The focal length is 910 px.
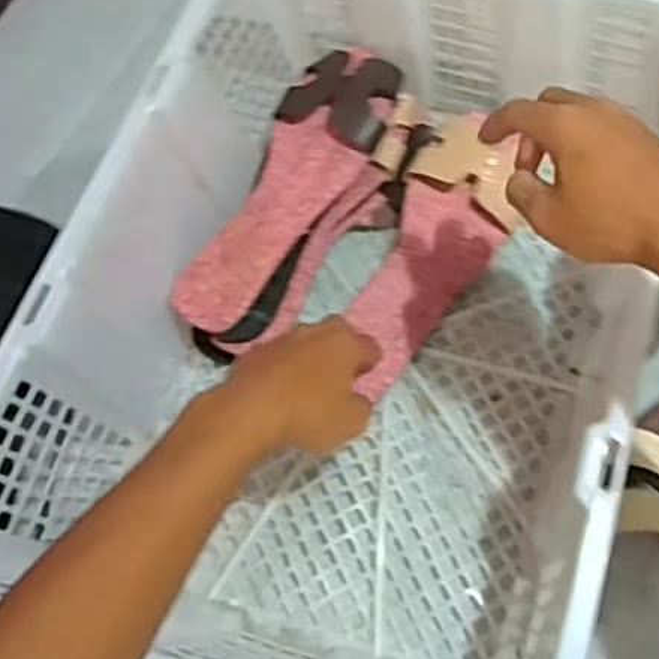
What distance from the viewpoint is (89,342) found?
2.003 feet

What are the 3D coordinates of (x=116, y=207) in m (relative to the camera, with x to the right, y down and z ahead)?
(-0.132, -0.079, 0.595)

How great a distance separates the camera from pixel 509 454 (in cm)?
63.9

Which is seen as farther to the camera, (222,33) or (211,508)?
(222,33)

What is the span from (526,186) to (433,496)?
0.880 feet

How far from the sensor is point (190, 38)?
2.031ft

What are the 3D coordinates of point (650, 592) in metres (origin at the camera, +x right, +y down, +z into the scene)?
(0.211, 0.171, 0.603)

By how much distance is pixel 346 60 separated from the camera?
68.3cm

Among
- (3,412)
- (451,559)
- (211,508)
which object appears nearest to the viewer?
(211,508)

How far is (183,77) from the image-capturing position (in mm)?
616

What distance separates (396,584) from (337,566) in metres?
0.04

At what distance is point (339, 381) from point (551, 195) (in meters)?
0.18

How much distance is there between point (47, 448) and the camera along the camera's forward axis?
607 millimetres

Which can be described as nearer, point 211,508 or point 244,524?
point 211,508

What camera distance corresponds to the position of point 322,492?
653 mm

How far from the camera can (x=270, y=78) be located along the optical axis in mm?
719

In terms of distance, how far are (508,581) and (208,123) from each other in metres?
0.38

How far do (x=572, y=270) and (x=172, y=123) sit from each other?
0.31 m

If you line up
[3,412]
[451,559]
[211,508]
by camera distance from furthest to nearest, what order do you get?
[451,559]
[3,412]
[211,508]

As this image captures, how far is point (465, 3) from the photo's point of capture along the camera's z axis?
664 millimetres

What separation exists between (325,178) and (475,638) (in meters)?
0.33

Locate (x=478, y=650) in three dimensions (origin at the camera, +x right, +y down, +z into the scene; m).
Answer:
(0.096, 0.199, 0.602)
